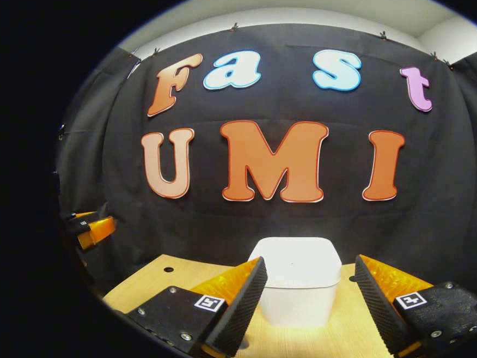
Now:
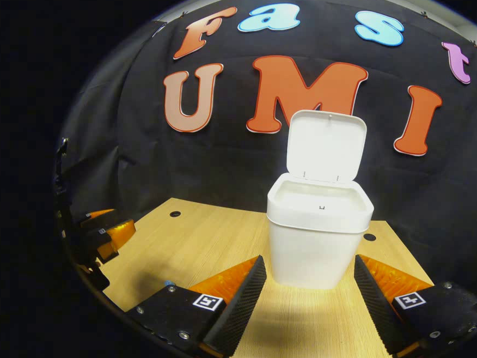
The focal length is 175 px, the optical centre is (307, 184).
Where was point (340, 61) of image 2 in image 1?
[301, 120]
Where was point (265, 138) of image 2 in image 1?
[241, 204]
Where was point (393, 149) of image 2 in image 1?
[363, 199]
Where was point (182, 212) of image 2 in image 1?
[174, 268]
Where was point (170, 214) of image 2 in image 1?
[164, 270]
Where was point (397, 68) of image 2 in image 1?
[356, 116]
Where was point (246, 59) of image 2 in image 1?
[214, 123]
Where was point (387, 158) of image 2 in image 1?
[358, 208]
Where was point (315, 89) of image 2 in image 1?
[280, 155]
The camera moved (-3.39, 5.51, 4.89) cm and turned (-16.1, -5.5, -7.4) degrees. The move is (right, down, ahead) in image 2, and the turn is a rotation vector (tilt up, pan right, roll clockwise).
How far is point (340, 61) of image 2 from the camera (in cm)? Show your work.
Same point in image 1: (301, 120)
Lens distortion: too large to triangulate
Depth by eye ≈ 41.0 cm
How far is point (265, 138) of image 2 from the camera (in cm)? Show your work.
Same point in image 1: (241, 204)
Lens distortion: too large to triangulate
Depth by eye ≈ 54.2 cm
